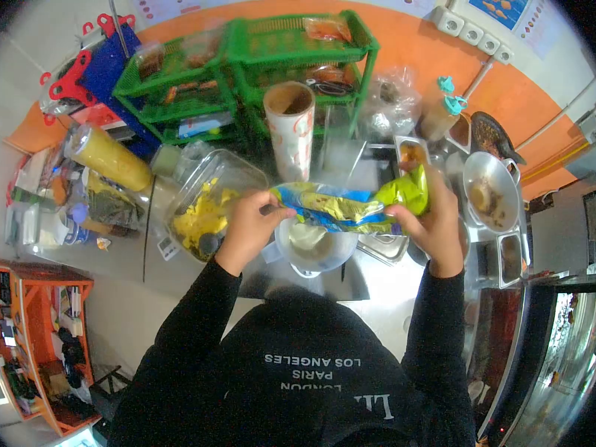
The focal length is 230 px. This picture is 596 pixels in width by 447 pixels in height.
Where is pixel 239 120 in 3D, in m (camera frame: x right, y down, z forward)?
(-0.177, -0.323, 0.647)

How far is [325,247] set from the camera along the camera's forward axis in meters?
0.55

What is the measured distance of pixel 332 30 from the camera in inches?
15.06

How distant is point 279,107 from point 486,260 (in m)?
0.83

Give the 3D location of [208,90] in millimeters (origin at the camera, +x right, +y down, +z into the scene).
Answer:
(-256, -397, 553)

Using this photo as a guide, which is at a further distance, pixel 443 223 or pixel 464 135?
pixel 464 135

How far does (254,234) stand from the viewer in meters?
0.34

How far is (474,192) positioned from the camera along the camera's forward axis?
619 mm

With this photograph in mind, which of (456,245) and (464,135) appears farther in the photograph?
(464,135)

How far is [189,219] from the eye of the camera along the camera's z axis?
23.70 inches

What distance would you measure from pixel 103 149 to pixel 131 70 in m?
0.24

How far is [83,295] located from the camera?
1223 millimetres

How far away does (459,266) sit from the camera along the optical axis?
0.26 metres

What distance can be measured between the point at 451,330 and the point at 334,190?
31.5 cm

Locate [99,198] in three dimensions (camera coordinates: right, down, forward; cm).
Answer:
(-57.0, -7.5, 47.0)

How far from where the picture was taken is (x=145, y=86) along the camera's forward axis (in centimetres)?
43.5

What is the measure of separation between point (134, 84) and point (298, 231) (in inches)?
23.87

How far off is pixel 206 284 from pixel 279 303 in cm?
31.7

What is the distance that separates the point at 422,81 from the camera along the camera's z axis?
597mm

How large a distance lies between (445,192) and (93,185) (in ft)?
2.60
